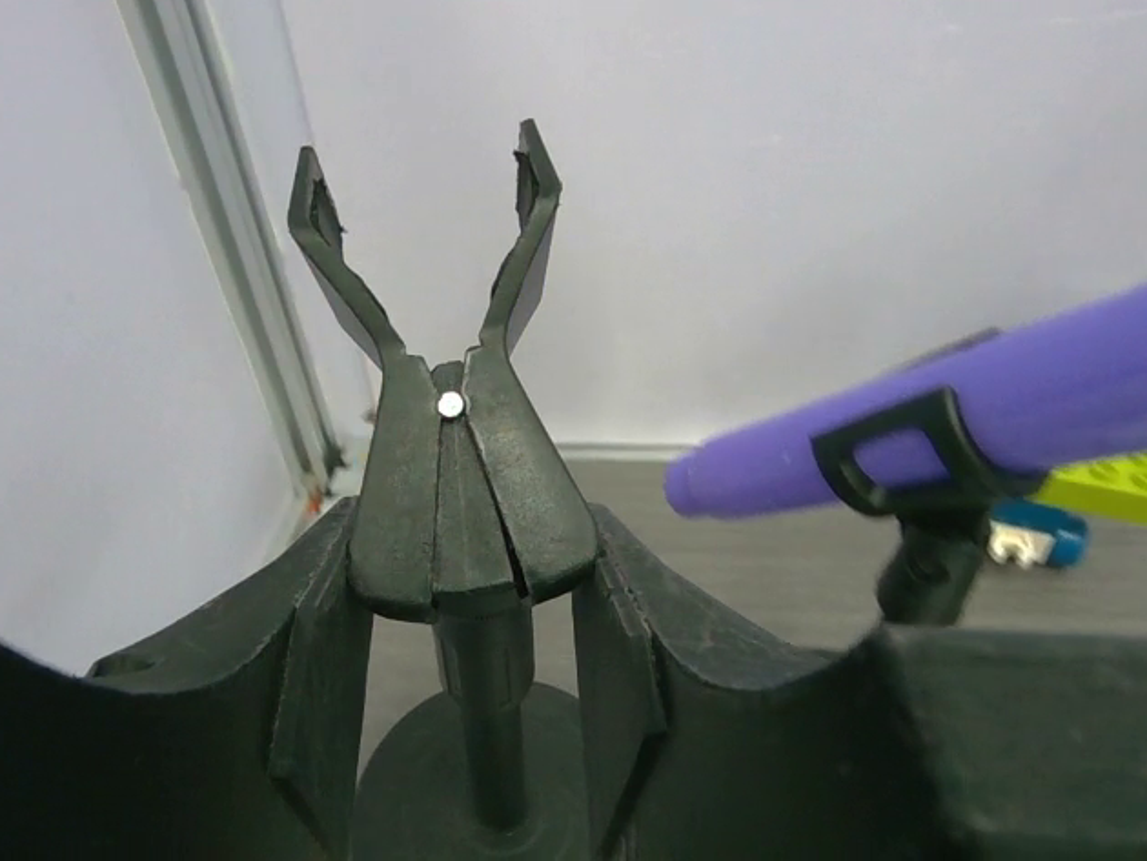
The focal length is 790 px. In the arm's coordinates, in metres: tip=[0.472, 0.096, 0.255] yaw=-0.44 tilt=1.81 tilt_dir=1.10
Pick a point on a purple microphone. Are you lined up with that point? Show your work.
Purple microphone: at (1124, 377)
Spot straight below the gripper: (470, 523)
Offset right in the image ≈ 0.130 m
Offset up in the image ≈ 0.019 m
Image right, in the arm's axes = (cos(yaw), sin(yaw)) = (cos(-0.44), sin(-0.44)) = (0.905, -0.426)
Image up, in the arm's axes = (-sin(yaw), cos(yaw)) = (0.426, 0.905)
Move = offset right · image right + offset up · image up = 0.130 · (0.905, -0.426) + 0.019 · (0.426, 0.905) = (0.126, -0.038) m
Target = tip + move = (0.472, 0.096) + (0.126, -0.038) = (0.598, 0.058) m
Distance to move = √(0.126² + (-0.038)²) = 0.132 m
Lined up (within 0.02 m)? 0.132 ≥ 0.02, so no
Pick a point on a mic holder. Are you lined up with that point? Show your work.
Mic holder: at (942, 506)
Spot straight below the gripper: (470, 523)
Offset right in the image ≈ 0.119 m
Offset up in the image ≈ 0.044 m
Image right, in the arm's axes = (cos(yaw), sin(yaw)) = (cos(-0.44), sin(-0.44)) = (0.905, -0.426)
Image up, in the arm's axes = (-sin(yaw), cos(yaw)) = (0.426, 0.905)
Move = offset right · image right + offset up · image up = 0.119 · (0.905, -0.426) + 0.044 · (0.426, 0.905) = (0.126, -0.011) m
Target = tip + move = (0.472, 0.096) + (0.126, -0.011) = (0.598, 0.085) m
Distance to move = √(0.126² + (-0.011)²) = 0.126 m
Lined up (within 0.02 m)? 0.126 ≥ 0.02, so no
